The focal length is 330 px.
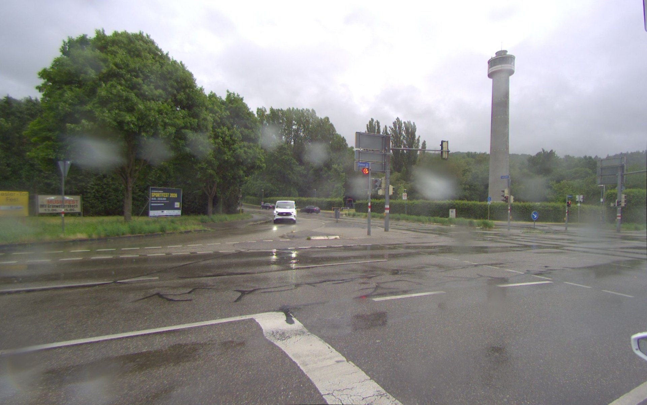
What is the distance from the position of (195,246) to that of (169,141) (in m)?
11.2

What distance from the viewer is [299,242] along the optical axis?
13.3m

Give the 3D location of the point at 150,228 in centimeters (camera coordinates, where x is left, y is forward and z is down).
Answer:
(851, 1605, 110)

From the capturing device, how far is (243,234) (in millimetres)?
15353

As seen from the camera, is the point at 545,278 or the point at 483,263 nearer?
the point at 545,278

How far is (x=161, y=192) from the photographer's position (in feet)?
85.4

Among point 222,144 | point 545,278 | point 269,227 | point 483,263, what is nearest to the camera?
point 545,278

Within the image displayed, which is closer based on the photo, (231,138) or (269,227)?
(269,227)

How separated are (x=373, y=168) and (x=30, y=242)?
17.0 meters

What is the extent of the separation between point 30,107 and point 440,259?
152 feet

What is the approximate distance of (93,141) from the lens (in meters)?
19.5

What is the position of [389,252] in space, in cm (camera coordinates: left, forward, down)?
(-410, 2129, 293)

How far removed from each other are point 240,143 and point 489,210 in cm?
3785

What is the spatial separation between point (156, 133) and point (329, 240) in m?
12.1

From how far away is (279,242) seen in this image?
12.8 meters

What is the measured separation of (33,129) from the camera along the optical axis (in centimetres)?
1926

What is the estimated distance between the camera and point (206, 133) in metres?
28.1

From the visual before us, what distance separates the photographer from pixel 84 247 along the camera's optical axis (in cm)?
1361

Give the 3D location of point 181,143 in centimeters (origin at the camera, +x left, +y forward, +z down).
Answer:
(934, 2146, -378)

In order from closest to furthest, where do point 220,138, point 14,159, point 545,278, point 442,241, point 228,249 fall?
point 545,278, point 228,249, point 442,241, point 220,138, point 14,159

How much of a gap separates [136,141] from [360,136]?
14.9 meters

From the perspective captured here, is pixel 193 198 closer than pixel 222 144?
No

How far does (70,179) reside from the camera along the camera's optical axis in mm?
35885
